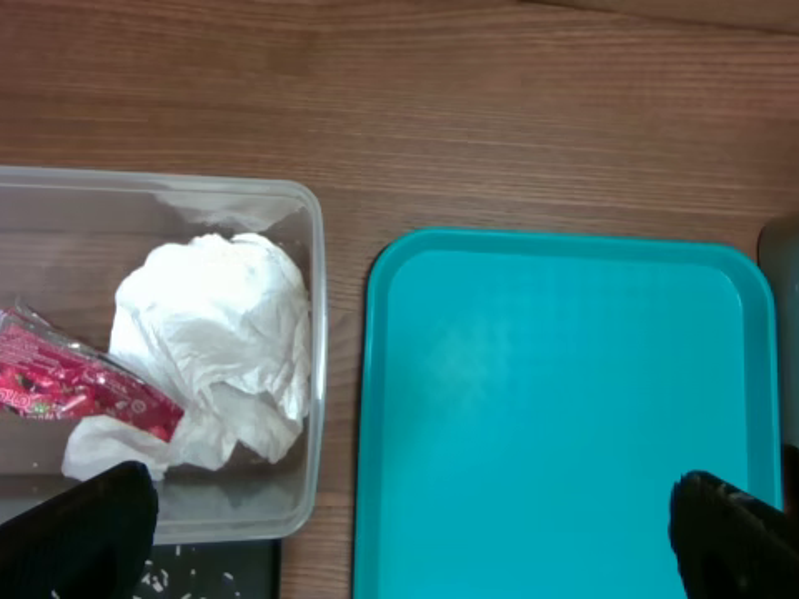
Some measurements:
> Measured only along the gripper's pointing direction, how far away from the fingertips is the white napkin located at x=212, y=315? Reply in plain English.
Moving straight along its axis, the tool tip reaches the level of the white napkin located at x=212, y=315 after 0.236 metres.
> Should the end effector go left or right so it's aligned with the white napkin located at x=212, y=315? Reply in plain English.
Measured against the claw, the white napkin located at x=212, y=315 lies left.
